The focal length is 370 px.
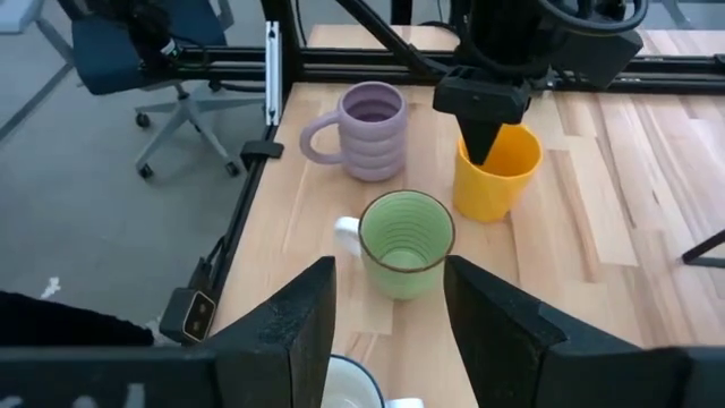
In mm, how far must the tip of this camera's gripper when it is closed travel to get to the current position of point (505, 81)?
177

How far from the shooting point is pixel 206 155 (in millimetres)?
1713

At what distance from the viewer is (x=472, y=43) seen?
0.27 metres

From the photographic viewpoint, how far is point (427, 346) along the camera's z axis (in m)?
0.37

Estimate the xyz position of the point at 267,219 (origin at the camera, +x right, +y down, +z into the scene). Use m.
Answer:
(-0.118, 0.017, 0.473)

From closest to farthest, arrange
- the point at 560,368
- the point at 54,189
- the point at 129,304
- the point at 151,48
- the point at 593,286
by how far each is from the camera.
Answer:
1. the point at 560,368
2. the point at 593,286
3. the point at 151,48
4. the point at 129,304
5. the point at 54,189

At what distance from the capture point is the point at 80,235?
149.0cm

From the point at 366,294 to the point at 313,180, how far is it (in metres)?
0.18

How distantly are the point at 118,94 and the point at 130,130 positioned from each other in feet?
1.14

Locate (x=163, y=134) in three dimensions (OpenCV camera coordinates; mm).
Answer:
(-891, -329, 1657)

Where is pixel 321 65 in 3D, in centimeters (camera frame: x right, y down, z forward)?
(-6.7, -24.9, 64.5)

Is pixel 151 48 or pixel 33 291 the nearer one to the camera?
pixel 151 48

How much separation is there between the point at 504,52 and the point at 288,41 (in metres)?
0.41

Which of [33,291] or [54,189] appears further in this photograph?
[54,189]

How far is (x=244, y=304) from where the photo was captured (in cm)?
40.5

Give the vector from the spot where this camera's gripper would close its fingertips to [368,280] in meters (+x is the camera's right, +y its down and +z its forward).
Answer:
(0.000, 0.066, 0.308)

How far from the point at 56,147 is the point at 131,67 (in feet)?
3.16

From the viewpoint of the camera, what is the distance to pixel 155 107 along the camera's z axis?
1805 millimetres

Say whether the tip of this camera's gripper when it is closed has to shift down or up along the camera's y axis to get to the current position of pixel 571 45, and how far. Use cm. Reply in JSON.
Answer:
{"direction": "up", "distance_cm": 13.0}

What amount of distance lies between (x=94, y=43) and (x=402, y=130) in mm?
1366

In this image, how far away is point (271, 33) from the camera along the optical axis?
0.55 metres

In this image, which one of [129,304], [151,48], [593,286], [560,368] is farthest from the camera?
[129,304]

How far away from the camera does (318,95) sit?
24.16 inches

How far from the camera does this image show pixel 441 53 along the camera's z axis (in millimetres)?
639

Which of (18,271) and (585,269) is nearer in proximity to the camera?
(585,269)

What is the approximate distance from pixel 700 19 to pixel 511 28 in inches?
113.02

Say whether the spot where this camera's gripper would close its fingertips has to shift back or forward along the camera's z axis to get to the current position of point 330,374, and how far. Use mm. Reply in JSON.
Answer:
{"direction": "forward", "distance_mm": 153}
